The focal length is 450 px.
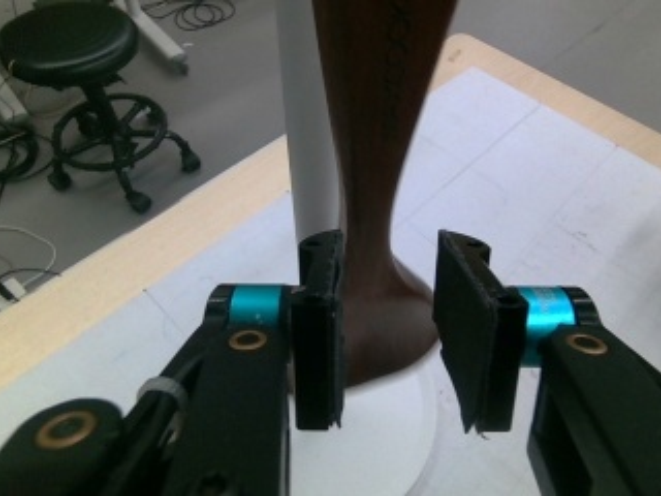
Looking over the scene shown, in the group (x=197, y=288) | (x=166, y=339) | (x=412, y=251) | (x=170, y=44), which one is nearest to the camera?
(x=166, y=339)

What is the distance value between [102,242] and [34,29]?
56.0 centimetres

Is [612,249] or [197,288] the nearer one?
[197,288]

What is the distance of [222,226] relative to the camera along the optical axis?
1.728 feet

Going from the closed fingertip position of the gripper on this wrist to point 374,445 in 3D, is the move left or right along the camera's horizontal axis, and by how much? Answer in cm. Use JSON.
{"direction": "right", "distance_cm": 2.3}

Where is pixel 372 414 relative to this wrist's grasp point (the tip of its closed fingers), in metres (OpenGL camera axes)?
(0.023, -0.140, -0.280)

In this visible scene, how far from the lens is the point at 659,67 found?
1.789 meters

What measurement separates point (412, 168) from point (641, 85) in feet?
5.490

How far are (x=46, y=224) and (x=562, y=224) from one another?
4.554ft

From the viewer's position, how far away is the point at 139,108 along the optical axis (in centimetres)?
142.2

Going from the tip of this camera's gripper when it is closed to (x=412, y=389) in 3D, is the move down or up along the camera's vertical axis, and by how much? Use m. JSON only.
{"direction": "down", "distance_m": 0.123}

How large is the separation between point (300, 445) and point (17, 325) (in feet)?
1.030

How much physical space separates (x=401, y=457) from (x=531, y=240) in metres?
0.299

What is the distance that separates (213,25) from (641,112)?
1751mm

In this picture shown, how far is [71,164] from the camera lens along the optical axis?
51.02 inches

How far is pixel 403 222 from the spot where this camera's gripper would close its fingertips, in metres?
0.427

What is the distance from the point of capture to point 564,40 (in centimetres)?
187.4

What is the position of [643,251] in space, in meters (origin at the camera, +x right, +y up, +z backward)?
(0.375, -0.004, -0.519)

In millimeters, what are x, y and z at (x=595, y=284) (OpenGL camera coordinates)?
(299, -41, -491)

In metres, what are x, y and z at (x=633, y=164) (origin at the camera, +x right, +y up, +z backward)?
(0.416, 0.115, -0.597)

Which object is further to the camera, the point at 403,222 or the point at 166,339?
the point at 403,222

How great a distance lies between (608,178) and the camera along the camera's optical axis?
0.581m

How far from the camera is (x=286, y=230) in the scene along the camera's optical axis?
20.44 inches

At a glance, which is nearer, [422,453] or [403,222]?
[422,453]

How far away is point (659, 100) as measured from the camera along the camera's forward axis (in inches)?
65.33

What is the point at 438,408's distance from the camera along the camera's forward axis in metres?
0.405

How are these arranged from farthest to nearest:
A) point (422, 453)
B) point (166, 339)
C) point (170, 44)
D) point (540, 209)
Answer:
1. point (170, 44)
2. point (540, 209)
3. point (166, 339)
4. point (422, 453)
